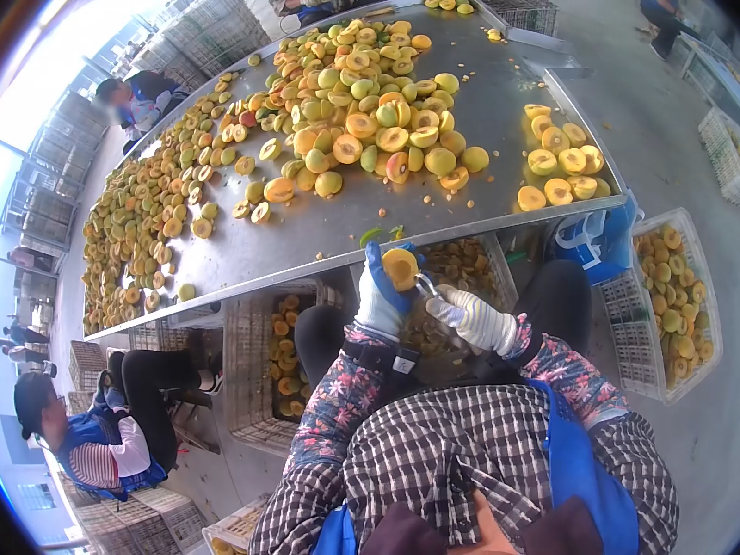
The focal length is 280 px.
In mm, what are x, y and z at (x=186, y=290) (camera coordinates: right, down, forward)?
(-518, 32, 681)

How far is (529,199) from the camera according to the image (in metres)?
0.460

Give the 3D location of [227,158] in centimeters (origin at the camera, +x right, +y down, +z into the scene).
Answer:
(-45.9, -38.1, 76.8)

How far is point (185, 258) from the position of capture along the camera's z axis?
0.730 metres

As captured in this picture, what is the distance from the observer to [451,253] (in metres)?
0.750

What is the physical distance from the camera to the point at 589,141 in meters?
0.435

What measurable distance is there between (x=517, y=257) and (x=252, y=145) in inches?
35.97

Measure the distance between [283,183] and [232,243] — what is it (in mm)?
223

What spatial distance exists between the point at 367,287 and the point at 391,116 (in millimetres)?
386

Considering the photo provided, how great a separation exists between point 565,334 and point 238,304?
899mm

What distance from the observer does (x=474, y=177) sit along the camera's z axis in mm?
541

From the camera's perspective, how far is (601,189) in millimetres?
415

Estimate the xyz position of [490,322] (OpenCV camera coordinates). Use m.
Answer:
(0.158, 0.058, 0.344)

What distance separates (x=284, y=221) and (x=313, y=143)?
19.7cm

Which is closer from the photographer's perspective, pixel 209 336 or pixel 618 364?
pixel 618 364

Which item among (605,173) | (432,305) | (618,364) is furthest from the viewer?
(618,364)

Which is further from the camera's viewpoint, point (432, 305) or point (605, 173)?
point (605, 173)

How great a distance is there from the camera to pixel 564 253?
0.597m

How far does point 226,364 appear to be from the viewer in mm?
790

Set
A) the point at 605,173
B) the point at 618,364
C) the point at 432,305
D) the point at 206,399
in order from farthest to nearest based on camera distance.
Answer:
the point at 206,399
the point at 618,364
the point at 605,173
the point at 432,305

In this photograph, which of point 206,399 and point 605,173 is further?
point 206,399

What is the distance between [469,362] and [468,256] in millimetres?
314

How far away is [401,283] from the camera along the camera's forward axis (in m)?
0.427
